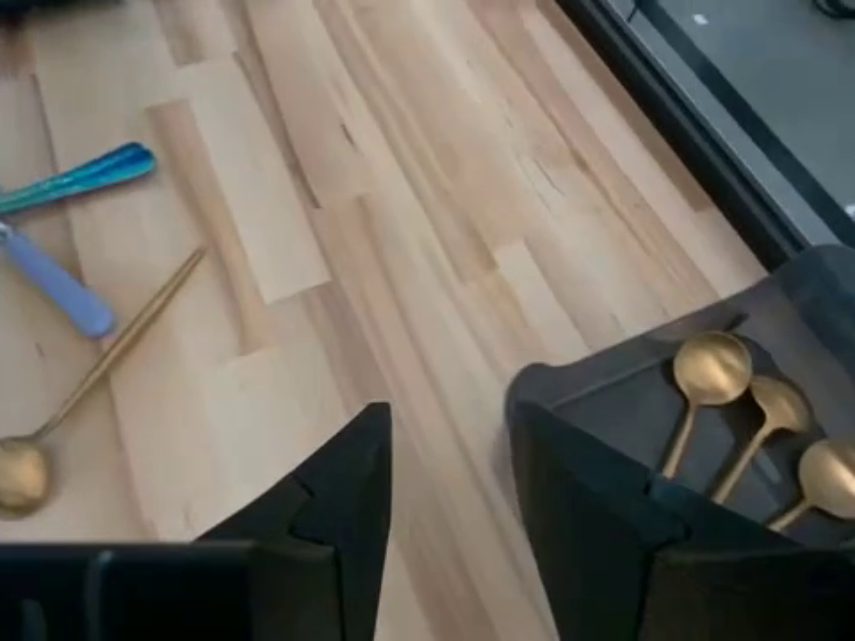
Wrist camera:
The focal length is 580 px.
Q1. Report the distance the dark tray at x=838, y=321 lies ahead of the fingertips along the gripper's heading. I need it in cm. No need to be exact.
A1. 17 centimetres

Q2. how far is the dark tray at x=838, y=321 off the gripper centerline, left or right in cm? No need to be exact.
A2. Right by 20 centimetres

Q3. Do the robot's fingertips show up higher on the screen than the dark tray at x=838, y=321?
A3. No

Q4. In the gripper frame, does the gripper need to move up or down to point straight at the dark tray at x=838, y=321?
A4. Down

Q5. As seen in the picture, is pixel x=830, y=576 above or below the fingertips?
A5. Below

